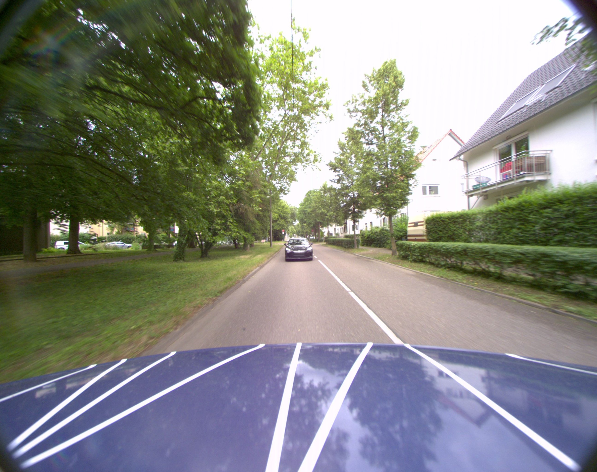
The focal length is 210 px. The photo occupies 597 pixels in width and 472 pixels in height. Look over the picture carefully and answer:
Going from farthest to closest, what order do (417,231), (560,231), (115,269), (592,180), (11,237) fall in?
(11,237), (417,231), (115,269), (592,180), (560,231)

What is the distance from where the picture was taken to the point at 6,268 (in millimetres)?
11656

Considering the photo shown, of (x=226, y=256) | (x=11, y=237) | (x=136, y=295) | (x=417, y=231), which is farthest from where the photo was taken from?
(x=11, y=237)

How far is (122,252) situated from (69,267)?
1180 centimetres

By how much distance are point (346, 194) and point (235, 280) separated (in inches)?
558

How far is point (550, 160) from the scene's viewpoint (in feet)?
31.0

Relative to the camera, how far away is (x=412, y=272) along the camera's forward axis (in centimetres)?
863

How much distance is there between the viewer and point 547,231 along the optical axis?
7.34 metres

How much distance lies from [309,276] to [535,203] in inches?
346

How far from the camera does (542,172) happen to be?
31.6ft

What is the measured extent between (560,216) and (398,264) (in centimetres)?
551

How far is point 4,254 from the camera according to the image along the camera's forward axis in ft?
62.2

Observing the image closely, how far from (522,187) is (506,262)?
846 cm

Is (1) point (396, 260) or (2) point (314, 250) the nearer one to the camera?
(1) point (396, 260)

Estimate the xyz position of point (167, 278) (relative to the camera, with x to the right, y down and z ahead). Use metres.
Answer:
(-5.49, 1.65, 8.71)

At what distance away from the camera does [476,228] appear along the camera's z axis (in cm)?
1017

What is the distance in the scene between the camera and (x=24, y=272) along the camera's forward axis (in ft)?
34.2

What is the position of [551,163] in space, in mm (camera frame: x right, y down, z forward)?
(11368, -3370, 9468)

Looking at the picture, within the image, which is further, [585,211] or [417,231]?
[417,231]

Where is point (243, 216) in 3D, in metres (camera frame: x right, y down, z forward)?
(-4.46, -1.72, 16.69)

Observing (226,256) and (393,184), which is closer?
(393,184)

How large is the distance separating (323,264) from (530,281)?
27.5 feet

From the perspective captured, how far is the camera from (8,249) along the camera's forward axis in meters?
19.2
